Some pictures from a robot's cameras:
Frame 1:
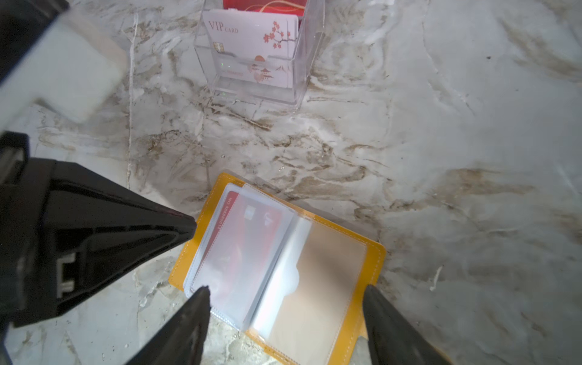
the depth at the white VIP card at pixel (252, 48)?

18.9 cm

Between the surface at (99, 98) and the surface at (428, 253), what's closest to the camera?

the surface at (99, 98)

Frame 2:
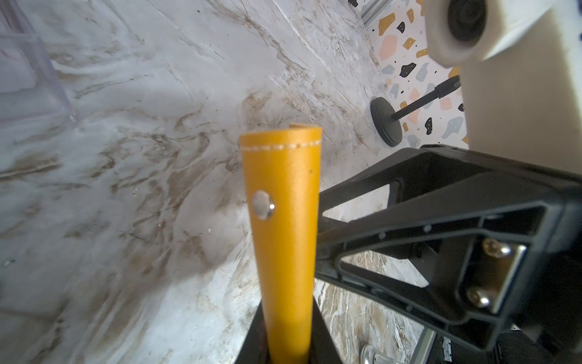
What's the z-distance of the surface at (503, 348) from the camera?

30.3 cm

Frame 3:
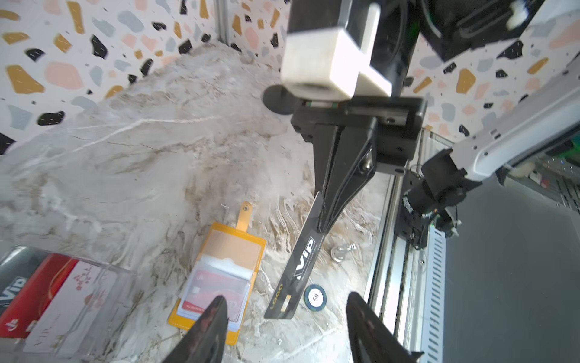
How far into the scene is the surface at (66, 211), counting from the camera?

35.0 cm

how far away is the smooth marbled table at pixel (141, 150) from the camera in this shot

43.7 cm

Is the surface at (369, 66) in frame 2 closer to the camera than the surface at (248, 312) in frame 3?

no

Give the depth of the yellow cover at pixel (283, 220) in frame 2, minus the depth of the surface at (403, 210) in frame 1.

-11.3 cm

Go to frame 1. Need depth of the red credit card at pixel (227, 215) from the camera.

17.8 cm

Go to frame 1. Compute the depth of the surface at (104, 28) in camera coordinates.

30.4 cm

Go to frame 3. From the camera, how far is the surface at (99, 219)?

35.5 cm

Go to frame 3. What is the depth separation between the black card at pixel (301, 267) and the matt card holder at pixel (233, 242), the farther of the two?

21.7 cm

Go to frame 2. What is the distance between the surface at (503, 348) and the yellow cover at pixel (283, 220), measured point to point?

46.0 cm

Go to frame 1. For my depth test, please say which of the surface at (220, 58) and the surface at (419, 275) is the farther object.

the surface at (220, 58)

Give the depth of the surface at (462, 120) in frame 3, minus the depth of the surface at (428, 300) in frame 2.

53.1 cm

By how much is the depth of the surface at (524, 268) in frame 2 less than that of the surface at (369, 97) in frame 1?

11.9 cm

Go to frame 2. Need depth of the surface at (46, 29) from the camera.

14.0 cm

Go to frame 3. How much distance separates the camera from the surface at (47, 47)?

38.6 cm

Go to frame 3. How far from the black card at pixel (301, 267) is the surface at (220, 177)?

33.7 cm

